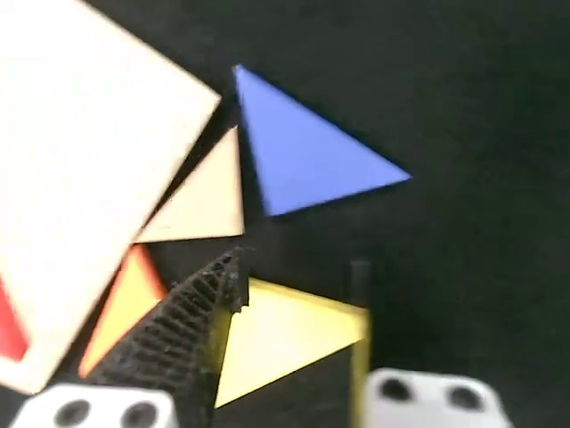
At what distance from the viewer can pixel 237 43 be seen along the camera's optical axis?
0.420 ft

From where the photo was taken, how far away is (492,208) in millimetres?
154

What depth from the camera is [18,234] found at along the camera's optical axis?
13.0 centimetres

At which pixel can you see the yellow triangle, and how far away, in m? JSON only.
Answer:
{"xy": [285, 334], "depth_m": 0.152}

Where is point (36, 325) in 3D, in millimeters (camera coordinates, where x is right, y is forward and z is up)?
(-83, 138, -40)

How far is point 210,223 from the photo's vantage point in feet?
0.446

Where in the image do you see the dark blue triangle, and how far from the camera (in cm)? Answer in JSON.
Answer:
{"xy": [303, 152], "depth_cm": 13.1}

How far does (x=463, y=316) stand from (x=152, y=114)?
14.3cm

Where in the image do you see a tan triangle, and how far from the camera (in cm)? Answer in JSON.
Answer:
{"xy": [206, 201], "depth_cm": 13.4}

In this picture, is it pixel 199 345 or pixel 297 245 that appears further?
pixel 297 245

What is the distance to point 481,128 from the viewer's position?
0.478 ft

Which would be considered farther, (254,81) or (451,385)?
(254,81)

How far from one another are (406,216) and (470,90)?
0.049 metres

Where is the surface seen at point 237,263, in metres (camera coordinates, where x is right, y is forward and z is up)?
(-0.012, 0.119, -0.016)

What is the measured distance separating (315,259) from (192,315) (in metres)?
0.060

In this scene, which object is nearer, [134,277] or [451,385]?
[451,385]

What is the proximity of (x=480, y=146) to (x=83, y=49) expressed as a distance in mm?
135

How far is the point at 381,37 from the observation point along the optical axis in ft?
0.437

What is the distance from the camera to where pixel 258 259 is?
0.147 meters

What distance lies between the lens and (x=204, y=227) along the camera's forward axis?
0.136 metres
